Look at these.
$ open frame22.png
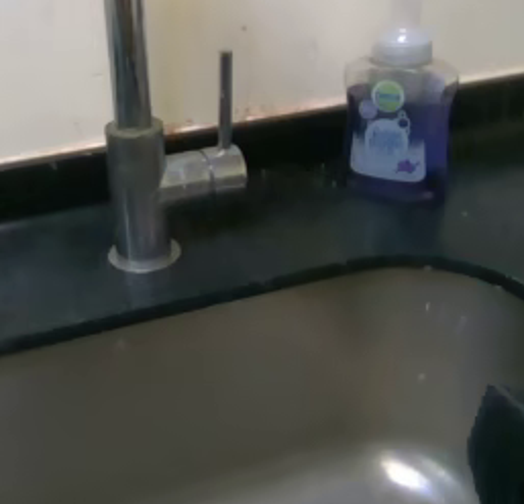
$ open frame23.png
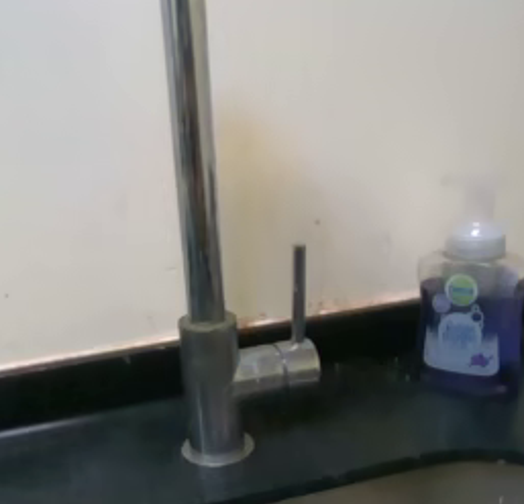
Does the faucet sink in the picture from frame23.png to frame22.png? no
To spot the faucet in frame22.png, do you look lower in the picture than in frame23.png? no
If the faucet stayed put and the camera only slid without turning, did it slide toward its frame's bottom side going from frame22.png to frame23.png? no
